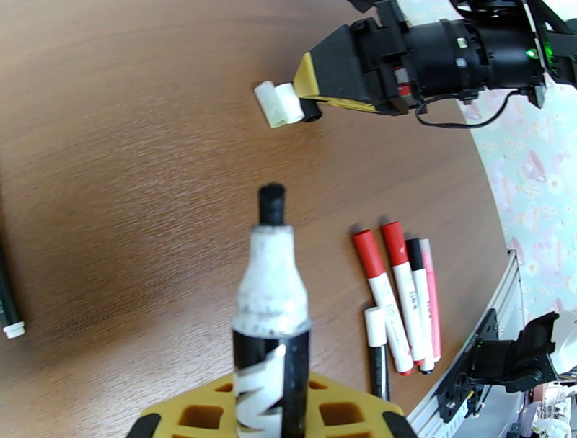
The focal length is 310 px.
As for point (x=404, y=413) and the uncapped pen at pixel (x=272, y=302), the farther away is point (x=404, y=413).
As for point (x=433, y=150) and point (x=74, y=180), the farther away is point (x=433, y=150).
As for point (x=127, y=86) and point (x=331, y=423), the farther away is point (x=127, y=86).
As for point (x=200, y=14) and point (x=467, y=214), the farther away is point (x=467, y=214).
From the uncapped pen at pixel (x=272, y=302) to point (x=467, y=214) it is 420 millimeters.
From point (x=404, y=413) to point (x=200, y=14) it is 435 millimeters.
